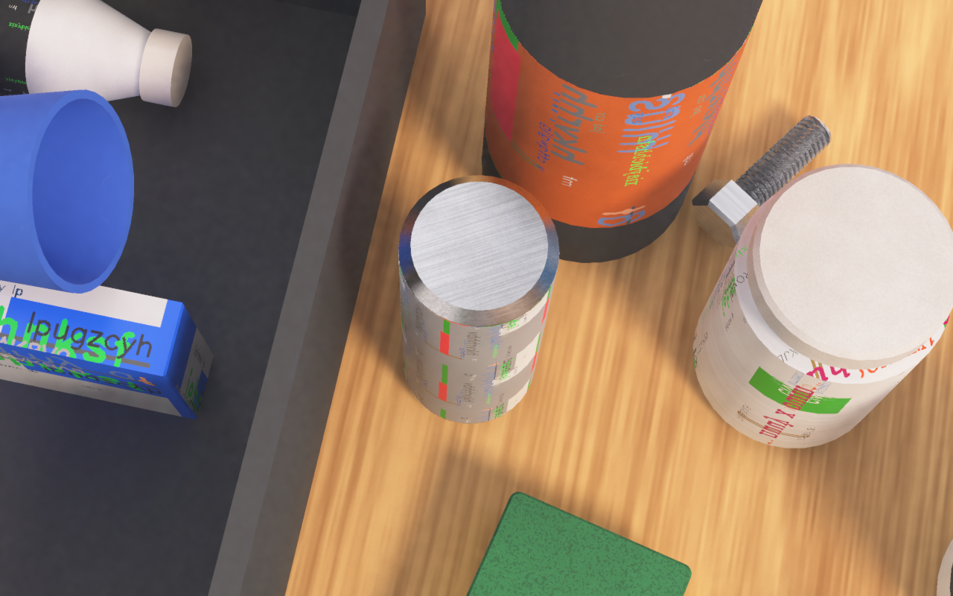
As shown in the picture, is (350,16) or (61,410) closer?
(61,410)

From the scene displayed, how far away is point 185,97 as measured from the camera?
69.1 centimetres

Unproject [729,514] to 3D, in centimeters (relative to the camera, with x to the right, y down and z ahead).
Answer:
(10.0, 8.5, 64.3)

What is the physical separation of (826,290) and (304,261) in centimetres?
17.5

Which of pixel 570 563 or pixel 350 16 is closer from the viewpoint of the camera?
pixel 570 563

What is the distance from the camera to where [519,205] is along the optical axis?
0.54 m

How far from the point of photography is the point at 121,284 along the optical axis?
2.177ft

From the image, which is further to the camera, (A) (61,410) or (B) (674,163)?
(A) (61,410)

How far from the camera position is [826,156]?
0.69 metres

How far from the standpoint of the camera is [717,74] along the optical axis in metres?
0.54

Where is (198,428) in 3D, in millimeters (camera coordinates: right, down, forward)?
(-110, 52, 645)

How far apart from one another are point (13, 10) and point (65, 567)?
220mm

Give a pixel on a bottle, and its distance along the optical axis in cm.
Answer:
(89,52), 65.1 cm

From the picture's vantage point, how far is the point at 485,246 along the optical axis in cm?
53.3

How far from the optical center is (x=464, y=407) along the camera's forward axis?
62.5 centimetres

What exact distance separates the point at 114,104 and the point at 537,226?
238 mm

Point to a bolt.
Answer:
(759, 182)

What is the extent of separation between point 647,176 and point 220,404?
193 millimetres

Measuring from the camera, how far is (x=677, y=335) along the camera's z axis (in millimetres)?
667
